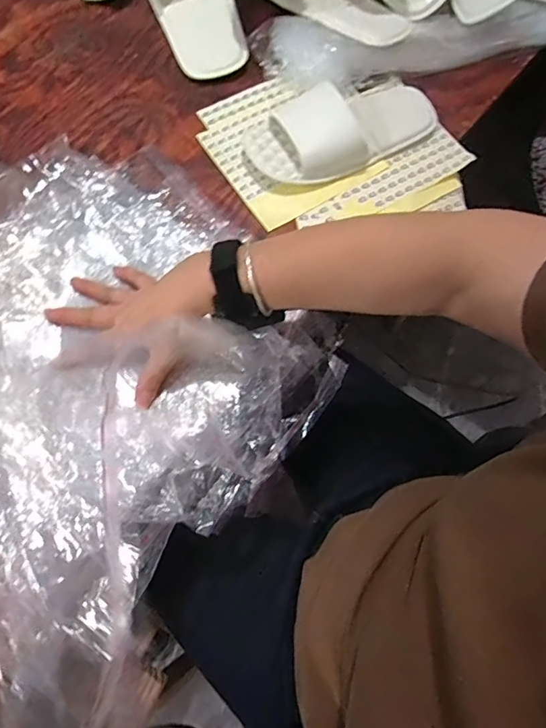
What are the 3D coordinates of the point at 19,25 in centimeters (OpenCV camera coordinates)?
(-33.0, -44.0, 61.8)

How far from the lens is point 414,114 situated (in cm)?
57.0

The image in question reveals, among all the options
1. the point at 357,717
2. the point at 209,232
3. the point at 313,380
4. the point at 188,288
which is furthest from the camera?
the point at 209,232

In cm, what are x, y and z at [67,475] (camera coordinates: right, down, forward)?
(-18.2, 9.9, 42.3)

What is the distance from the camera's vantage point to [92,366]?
45.8 cm

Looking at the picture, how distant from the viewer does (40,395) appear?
17.66 inches

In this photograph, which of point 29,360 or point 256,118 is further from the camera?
point 256,118

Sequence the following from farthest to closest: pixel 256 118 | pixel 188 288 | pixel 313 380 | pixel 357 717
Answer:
pixel 256 118 → pixel 313 380 → pixel 188 288 → pixel 357 717

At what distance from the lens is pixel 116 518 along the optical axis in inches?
16.38

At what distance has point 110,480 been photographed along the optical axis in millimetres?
424

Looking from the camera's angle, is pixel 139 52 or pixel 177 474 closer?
pixel 177 474

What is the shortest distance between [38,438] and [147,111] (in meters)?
0.40

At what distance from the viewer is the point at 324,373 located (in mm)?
459

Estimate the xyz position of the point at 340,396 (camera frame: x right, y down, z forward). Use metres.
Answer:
(0.088, 0.043, 0.623)

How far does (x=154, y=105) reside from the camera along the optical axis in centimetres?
57.6

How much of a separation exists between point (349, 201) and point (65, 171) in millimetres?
310

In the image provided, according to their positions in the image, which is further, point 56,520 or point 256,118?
point 256,118

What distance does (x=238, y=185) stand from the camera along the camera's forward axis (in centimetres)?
54.2

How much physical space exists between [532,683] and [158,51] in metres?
0.71

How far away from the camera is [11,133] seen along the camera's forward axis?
558 mm

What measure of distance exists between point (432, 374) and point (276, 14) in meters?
0.81

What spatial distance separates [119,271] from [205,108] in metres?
0.24

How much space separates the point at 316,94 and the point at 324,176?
85mm
